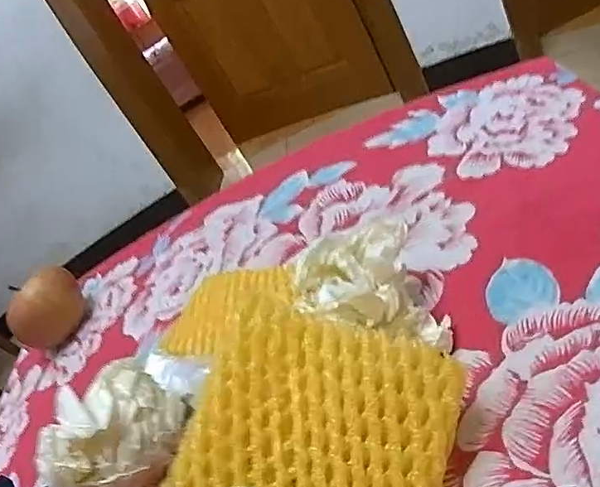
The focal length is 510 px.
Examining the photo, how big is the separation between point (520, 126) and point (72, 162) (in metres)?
1.860

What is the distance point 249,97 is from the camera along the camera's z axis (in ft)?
7.038

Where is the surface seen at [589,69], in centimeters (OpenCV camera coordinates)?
(92.0, -64.7, 146.2)

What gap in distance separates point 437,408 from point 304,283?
76mm

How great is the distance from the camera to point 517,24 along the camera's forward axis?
1.591m

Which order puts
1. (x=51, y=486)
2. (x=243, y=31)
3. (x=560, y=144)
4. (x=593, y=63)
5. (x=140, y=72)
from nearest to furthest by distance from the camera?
(x=51, y=486) → (x=560, y=144) → (x=593, y=63) → (x=140, y=72) → (x=243, y=31)

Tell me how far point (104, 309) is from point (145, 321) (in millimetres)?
82

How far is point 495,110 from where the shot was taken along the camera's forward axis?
0.330m

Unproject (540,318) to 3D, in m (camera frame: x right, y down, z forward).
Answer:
(0.093, 0.027, 0.181)

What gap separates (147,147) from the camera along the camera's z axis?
1830mm

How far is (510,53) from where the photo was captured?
164.2 cm

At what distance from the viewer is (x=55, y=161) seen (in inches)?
71.62

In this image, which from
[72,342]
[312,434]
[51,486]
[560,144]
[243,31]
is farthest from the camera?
[243,31]

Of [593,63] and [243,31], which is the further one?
[243,31]

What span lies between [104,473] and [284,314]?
0.314 ft

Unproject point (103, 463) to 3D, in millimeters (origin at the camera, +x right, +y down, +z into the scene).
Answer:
(-79, 78, 172)

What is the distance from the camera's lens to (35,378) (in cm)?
39.5

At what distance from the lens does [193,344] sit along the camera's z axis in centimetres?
25.2

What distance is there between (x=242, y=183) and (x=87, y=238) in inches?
71.12

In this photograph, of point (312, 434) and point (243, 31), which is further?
point (243, 31)

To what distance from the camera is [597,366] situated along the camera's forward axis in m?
0.152

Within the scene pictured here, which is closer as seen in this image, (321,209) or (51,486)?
(51,486)

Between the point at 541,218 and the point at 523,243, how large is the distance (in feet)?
0.063
